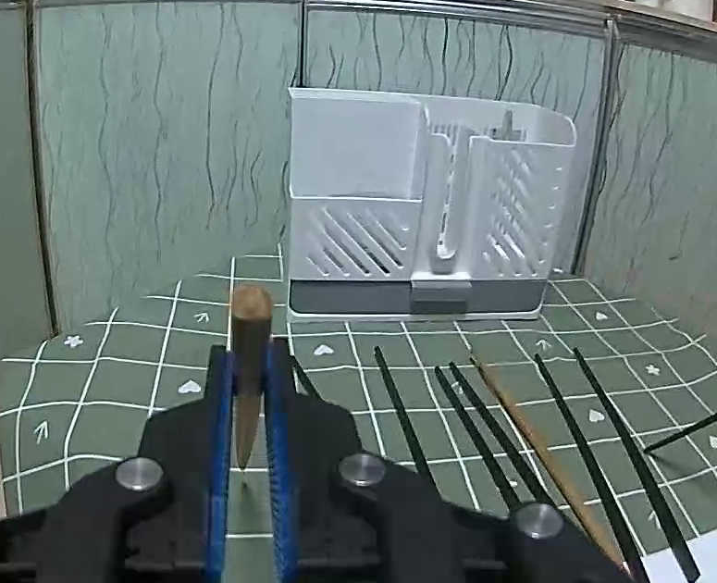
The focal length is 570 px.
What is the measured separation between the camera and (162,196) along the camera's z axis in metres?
0.85

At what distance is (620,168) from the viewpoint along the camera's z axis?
778mm

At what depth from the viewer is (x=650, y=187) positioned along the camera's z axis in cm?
78.7

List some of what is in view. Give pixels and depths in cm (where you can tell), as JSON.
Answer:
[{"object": "brown bamboo chopstick", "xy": [248, 316]}, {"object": "green checked tablecloth", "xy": [132, 364], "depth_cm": 38.7}]

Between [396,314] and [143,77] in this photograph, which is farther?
[143,77]

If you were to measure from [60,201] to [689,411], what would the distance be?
0.94m

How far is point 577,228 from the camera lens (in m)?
0.83

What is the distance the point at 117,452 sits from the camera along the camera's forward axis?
308mm

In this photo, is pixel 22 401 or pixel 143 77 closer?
pixel 22 401

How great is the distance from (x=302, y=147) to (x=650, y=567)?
387 mm

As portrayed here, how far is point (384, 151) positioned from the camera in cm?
44.0

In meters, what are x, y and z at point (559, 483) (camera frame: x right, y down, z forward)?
(0.131, 0.122, 0.333)

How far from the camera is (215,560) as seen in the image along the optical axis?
0.07m

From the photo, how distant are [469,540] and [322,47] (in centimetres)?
76.7

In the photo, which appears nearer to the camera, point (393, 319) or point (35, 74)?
point (393, 319)

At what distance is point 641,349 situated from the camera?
1.609 ft

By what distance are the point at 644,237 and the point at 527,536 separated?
0.87 m

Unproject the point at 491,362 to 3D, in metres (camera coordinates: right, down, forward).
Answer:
(0.109, 0.058, 0.451)
